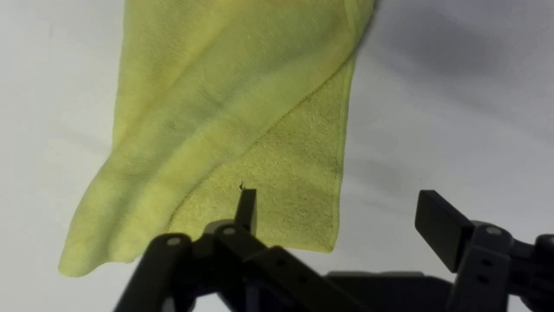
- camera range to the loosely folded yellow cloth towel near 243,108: 23 cm.
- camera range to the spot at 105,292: 33 cm.
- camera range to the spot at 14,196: 29 cm.
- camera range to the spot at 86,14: 22 cm.
